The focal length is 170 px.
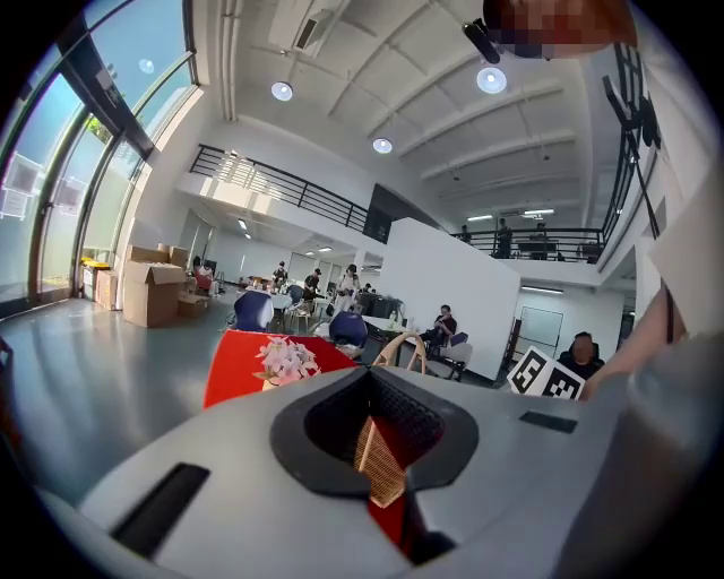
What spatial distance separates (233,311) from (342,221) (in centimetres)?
384.6

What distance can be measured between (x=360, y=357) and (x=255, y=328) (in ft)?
3.959

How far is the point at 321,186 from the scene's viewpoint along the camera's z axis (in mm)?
4371

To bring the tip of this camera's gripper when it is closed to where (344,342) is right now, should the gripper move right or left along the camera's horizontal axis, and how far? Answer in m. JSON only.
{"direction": "left", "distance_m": 0.225}

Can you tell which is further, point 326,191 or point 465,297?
point 326,191

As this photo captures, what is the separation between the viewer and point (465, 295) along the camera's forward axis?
3228 millimetres

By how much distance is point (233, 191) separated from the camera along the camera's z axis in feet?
10.071

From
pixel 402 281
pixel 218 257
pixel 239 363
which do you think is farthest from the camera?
pixel 218 257

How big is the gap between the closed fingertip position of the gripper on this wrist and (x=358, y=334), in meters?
1.899

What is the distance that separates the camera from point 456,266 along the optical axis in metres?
3.499

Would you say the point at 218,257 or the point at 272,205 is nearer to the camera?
the point at 272,205

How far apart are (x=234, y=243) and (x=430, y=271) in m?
7.320

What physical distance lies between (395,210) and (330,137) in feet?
12.336

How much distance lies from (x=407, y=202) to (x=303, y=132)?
4.343 metres

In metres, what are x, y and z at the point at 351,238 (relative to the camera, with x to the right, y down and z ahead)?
(-0.380, -1.422, 4.909)

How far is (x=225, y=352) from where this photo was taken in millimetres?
605

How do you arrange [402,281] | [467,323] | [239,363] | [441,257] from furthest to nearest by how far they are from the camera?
1. [402,281]
2. [441,257]
3. [467,323]
4. [239,363]

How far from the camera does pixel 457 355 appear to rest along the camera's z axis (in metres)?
1.917

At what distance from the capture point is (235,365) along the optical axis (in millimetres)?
549

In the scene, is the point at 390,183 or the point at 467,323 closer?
the point at 467,323

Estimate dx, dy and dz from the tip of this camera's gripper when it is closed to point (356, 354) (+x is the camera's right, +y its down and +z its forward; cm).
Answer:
(-8.2, 64.1, 155.2)

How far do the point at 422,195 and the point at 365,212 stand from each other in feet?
9.277

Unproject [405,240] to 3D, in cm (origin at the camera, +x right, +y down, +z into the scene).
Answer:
(122.5, -136.6, 489.7)

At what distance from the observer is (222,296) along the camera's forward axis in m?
4.223

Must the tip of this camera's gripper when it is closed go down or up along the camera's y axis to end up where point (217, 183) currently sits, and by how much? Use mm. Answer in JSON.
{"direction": "up", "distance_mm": 2387}

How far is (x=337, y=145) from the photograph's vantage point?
13.792ft

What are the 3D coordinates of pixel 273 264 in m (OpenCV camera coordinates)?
(-4.000, -0.979, 6.972)
